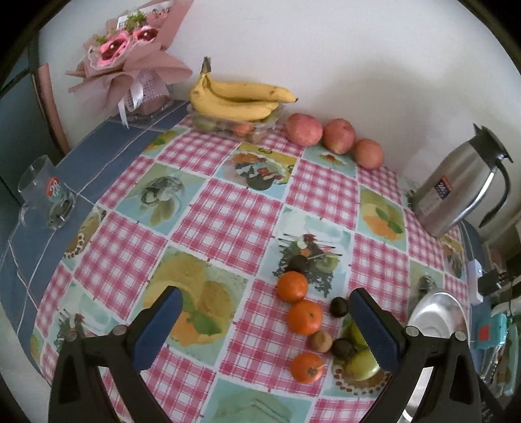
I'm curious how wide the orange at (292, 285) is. About 3.5 cm.
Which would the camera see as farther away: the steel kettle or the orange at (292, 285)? The steel kettle.
